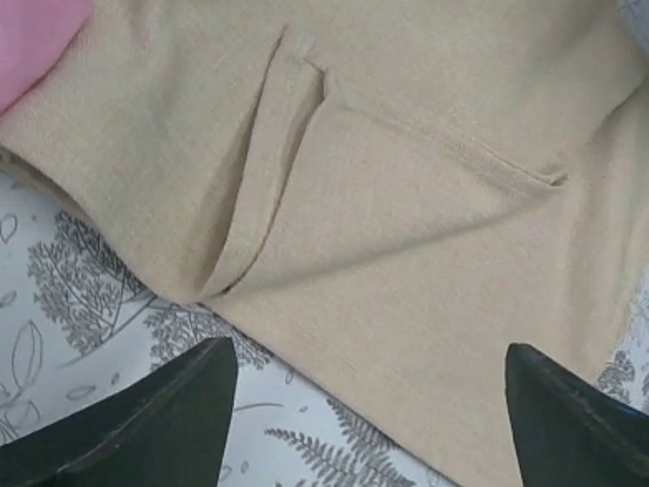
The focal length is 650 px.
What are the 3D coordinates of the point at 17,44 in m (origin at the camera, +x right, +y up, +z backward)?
(-0.082, 0.053, -0.183)

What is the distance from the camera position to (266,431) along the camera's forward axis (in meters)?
0.25

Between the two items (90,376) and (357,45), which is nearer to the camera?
(90,376)

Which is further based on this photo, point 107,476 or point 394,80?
point 394,80

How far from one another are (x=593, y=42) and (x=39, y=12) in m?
0.26

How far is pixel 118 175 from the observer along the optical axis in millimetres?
212

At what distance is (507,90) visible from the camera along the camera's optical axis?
0.30 meters

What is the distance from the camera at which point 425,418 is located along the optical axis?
10.85 inches

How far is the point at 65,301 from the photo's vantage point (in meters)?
0.21

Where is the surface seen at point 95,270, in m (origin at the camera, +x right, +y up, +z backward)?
(-0.075, -0.009, -0.219)

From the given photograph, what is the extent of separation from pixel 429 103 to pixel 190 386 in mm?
199

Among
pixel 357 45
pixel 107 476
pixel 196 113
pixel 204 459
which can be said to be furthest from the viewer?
pixel 357 45

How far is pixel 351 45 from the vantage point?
0.868 ft

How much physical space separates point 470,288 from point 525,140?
3.06 inches

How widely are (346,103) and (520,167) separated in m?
0.10

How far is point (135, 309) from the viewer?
225 millimetres

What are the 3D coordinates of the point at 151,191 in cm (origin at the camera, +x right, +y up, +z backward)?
(-5.7, 1.7, -22.4)

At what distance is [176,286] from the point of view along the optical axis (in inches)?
9.03

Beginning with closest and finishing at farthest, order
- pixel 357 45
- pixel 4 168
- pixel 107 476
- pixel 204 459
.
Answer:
pixel 107 476 < pixel 204 459 < pixel 4 168 < pixel 357 45

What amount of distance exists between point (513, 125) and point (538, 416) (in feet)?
0.71

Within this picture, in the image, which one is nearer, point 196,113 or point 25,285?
point 25,285

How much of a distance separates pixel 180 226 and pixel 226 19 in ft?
0.25

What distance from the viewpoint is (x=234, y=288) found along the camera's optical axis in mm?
236
